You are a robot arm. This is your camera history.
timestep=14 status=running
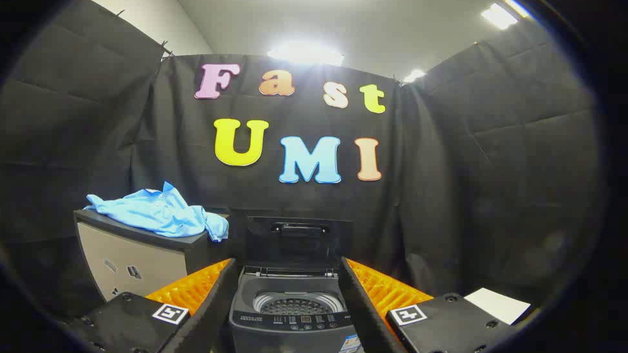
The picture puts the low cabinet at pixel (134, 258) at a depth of 284 mm.
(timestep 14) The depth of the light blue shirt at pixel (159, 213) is 363 mm.
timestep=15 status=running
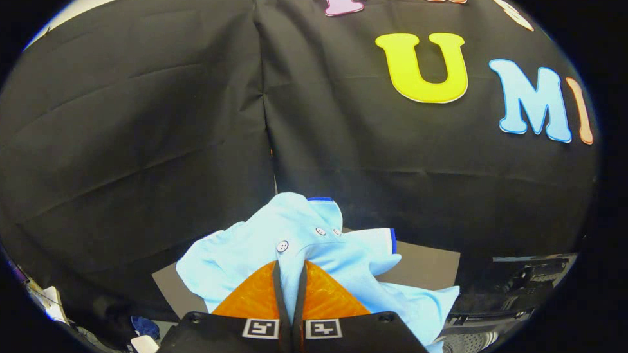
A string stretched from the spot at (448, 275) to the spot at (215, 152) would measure 762 mm.
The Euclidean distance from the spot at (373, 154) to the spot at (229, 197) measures 574 mm.
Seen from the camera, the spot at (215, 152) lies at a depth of 691 mm.
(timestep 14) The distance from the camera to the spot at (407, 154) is 1244 mm.
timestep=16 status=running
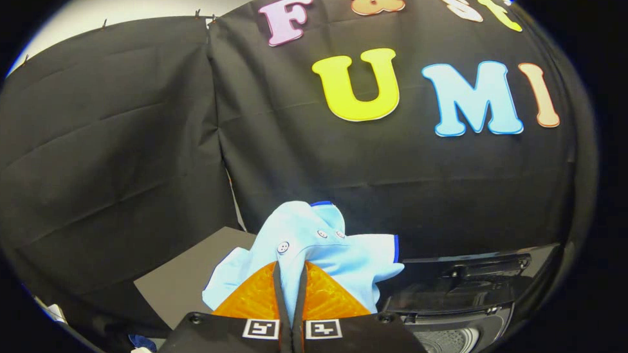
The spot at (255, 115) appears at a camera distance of 831 mm.
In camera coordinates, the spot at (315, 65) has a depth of 731 mm.
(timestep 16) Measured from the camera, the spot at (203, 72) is 781 mm away.
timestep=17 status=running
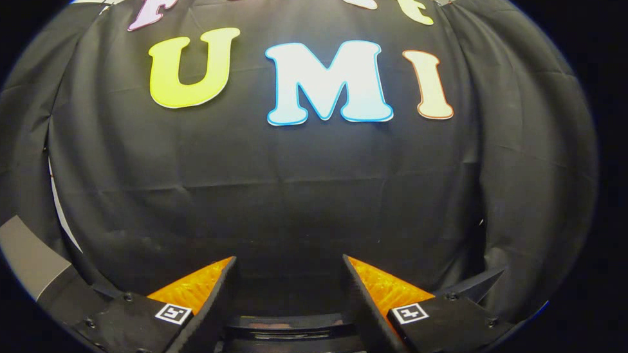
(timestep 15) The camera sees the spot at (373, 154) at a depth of 758 mm.
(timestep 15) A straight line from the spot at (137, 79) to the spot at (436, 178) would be 1109 mm long.
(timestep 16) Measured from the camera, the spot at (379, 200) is 809 mm away.
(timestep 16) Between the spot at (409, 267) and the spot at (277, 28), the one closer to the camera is the spot at (409, 267).
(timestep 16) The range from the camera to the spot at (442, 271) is 264 mm.
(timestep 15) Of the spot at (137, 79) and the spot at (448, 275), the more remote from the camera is the spot at (137, 79).
